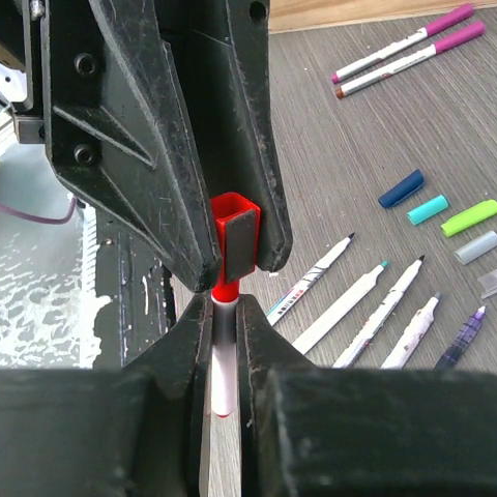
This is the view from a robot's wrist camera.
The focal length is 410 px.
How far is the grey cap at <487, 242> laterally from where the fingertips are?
0.189 m to the right.
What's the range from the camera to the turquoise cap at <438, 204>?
0.325 m.
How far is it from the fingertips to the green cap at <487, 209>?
0.253 m.
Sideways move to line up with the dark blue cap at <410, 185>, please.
0.154 m to the right.
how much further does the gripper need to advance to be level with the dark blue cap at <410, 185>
0.182 m.
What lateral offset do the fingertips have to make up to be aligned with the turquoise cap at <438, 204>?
0.169 m to the right.
